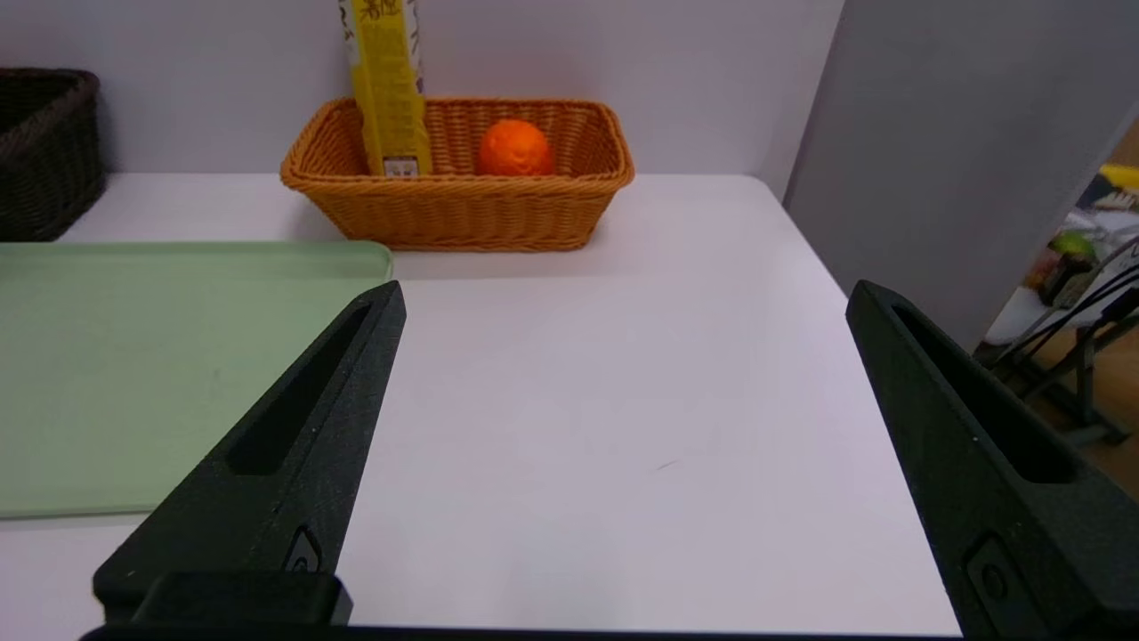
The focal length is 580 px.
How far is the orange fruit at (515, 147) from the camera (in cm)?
53.0
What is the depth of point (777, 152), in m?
0.670
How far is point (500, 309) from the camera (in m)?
0.467
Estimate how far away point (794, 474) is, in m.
0.362
